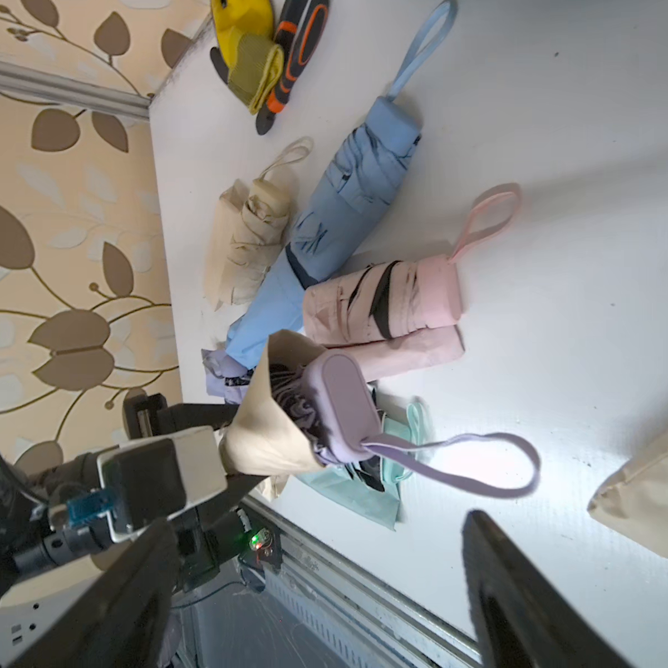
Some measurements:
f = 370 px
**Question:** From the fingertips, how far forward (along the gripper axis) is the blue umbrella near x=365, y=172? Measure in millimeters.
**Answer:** 286 millimeters

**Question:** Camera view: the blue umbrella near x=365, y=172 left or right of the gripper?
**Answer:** Right

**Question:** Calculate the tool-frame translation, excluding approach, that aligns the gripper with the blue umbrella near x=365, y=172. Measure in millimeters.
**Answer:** 46 millimeters right, 55 millimeters up

